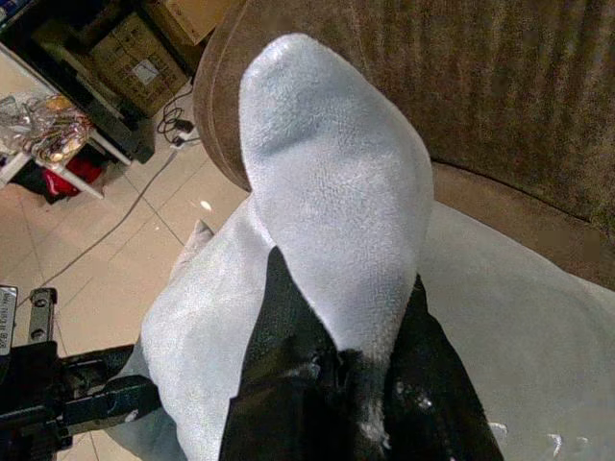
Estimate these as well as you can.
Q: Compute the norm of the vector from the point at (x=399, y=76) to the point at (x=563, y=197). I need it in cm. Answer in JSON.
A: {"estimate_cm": 26.4}
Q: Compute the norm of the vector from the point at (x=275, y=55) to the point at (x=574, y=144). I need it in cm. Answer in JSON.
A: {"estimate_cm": 46.1}
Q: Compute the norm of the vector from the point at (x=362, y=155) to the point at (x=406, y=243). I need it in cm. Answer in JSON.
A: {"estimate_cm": 1.6}
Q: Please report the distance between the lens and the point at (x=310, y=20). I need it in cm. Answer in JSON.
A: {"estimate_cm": 54.6}
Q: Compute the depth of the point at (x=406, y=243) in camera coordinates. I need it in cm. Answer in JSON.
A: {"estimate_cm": 6.1}
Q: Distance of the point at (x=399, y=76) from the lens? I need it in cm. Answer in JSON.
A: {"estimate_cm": 54.0}
